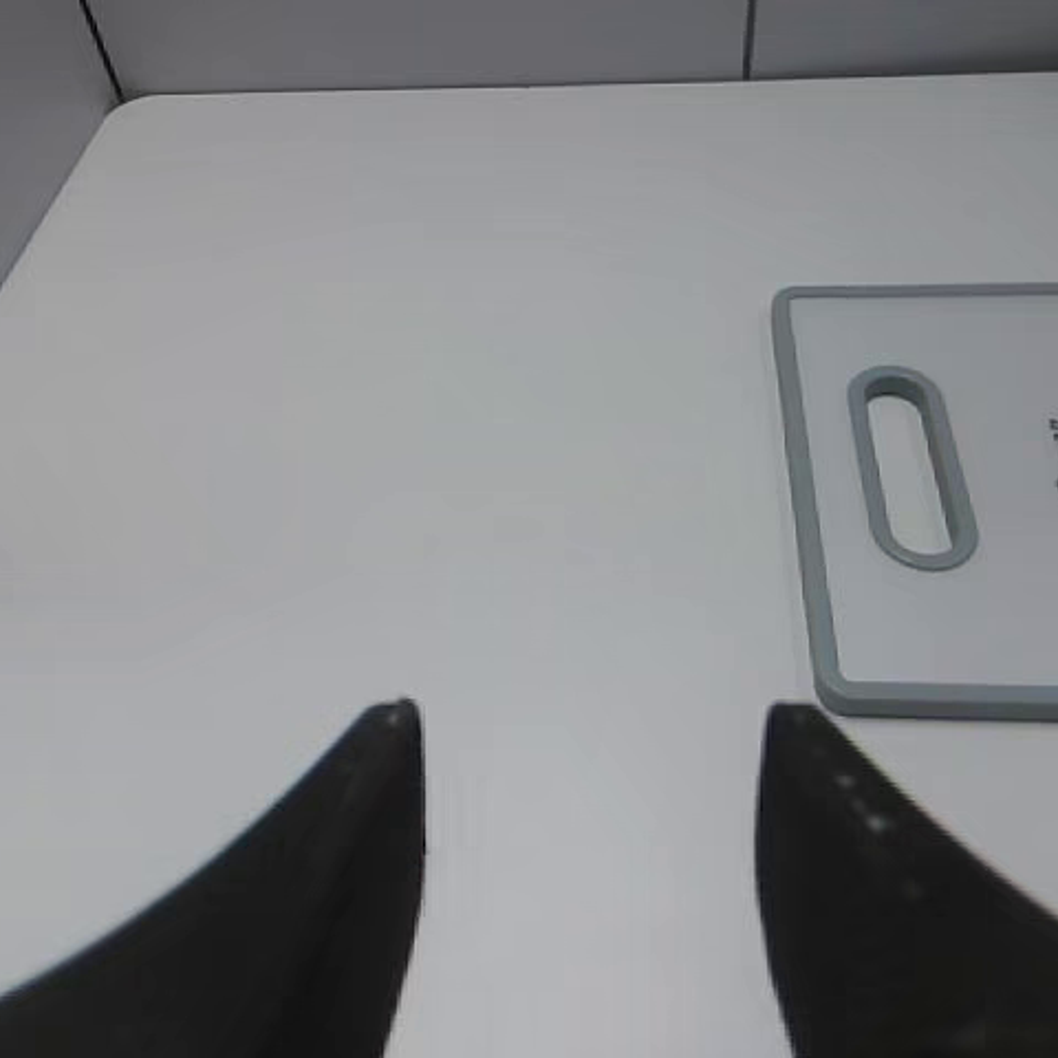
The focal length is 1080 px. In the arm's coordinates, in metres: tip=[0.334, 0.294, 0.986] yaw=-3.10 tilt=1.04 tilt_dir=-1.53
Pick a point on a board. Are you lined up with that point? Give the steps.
Board: pixel (1008, 662)
Where the gripper would land if lowered vertically: below the image
Offset right in the image ≈ 0.152 m
Offset up in the image ≈ 0.150 m
Image right, in the arm's axes = (cos(yaw), sin(yaw)) = (cos(-3.10), sin(-3.10)) = (-0.999, -0.042)
Image up, in the arm's axes = (-sin(yaw), cos(yaw)) = (0.042, -0.999)
Move = offset right × image right + offset up × image up = 0.152 × (-0.999, -0.042) + 0.150 × (0.042, -0.999) = (-0.146, -0.156) m
Goal = tip + move = (0.334, 0.294) + (-0.146, -0.156) = (0.188, 0.138) m
Distance to move = √((-0.146)² + (-0.156)²) = 0.214 m
Lined up (within 0.02 m)? 0.214 ≥ 0.02, so no
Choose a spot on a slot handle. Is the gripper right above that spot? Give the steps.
Slot handle: pixel (913, 463)
Where the gripper would land if lowered vertically: below the image
Offset right in the image ≈ 0.140 m
Offset up in the image ≈ 0.249 m
Image right, in the arm's axes = (cos(yaw), sin(yaw)) = (cos(-3.10), sin(-3.10)) = (-0.999, -0.042)
Image up, in the arm's axes = (-sin(yaw), cos(yaw)) = (0.042, -0.999)
Move = offset right × image right + offset up × image up = 0.140 × (-0.999, -0.042) + 0.249 × (0.042, -0.999) = (-0.129, -0.255) m
Goal = tip + move = (0.334, 0.294) + (-0.129, -0.255) = (0.205, 0.039) m
Distance to move = √((-0.129)² + (-0.255)²) = 0.286 m
Lined up (within 0.02 m)? 0.286 ≥ 0.02, so no
